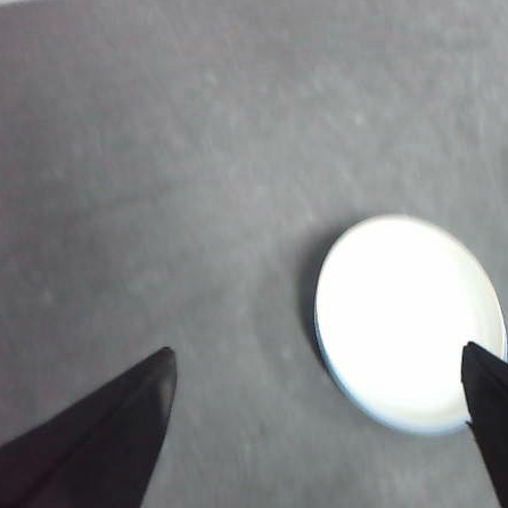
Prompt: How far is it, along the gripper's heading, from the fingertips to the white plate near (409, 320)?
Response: roughly 35.4 centimeters

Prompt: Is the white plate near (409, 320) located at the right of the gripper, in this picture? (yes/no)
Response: yes

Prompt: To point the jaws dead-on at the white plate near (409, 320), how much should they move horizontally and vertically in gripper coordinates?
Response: 8.9 centimeters to the right and 19.2 centimeters down

